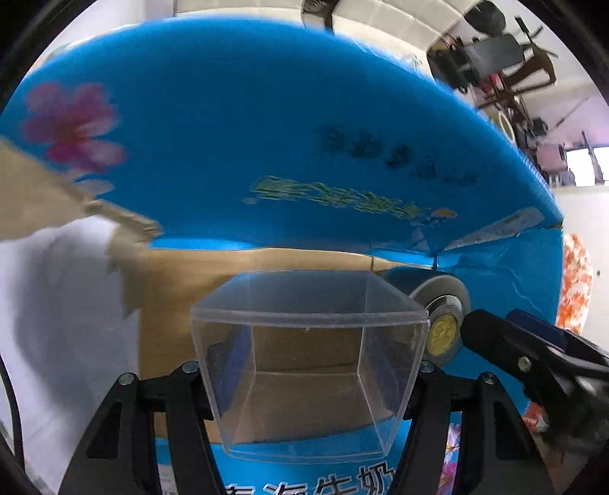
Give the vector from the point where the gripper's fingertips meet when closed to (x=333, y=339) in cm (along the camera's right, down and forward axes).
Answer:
(2.0, 2.0, 2.3)

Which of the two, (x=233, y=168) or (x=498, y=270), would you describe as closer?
(x=233, y=168)

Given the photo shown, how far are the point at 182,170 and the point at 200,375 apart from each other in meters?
0.080

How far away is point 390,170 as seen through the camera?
0.300ft

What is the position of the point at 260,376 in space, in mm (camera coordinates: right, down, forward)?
(-31, 80, 145)

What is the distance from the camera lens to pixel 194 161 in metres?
0.073

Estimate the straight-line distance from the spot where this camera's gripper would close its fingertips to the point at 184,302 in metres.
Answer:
0.076

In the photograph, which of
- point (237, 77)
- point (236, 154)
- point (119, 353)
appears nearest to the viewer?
point (237, 77)

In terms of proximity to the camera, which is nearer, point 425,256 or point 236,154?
point 236,154

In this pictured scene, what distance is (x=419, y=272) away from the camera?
132 millimetres

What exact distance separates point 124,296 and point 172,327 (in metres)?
0.038

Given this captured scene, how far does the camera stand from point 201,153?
70 mm

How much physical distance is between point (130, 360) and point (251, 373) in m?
0.083

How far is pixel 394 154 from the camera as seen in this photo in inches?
3.18

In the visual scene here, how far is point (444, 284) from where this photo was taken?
0.118 metres

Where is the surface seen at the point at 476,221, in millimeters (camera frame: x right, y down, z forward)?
(112, -25, 122)

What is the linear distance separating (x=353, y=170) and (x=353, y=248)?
6.9 centimetres

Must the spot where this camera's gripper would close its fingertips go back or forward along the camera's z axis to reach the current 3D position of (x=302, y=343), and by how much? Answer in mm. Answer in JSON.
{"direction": "forward", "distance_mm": 20}

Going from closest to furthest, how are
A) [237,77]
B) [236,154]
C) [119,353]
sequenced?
[237,77], [236,154], [119,353]

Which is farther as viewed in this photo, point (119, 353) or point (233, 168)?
point (119, 353)

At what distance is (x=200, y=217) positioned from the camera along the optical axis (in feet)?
0.355

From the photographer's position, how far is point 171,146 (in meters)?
0.064

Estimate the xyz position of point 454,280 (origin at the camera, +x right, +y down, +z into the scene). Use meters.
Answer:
(0.090, 0.013, 0.120)

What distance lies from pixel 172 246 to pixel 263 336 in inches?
3.18

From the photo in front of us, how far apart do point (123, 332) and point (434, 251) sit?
0.232 meters

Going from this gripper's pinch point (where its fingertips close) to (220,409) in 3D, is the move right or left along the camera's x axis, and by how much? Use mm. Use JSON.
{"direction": "left", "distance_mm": 34}

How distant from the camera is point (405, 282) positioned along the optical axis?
0.131 m
